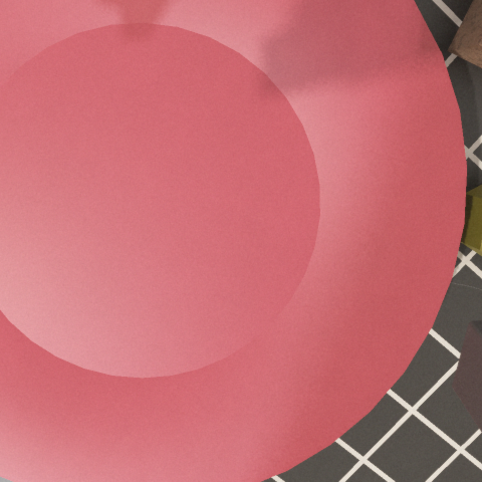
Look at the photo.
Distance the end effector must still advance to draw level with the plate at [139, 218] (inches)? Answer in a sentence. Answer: For the fingertips to be even with the plate at [139, 218], the arm must advance 4.4 inches.
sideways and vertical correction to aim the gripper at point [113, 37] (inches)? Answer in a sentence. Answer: The gripper is lined up with point [113, 37] once it moves 1.1 inches to the left and 1.5 inches up.
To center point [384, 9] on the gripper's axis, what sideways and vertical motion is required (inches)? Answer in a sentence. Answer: The in-plane displacement between the gripper axis and point [384, 9] amounts to 2.5 inches to the right and 1.9 inches up.
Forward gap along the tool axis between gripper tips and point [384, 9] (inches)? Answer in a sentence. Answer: Counting only the direction the gripper points, point [384, 9] is ahead of the jaw tips by 4.7 inches.
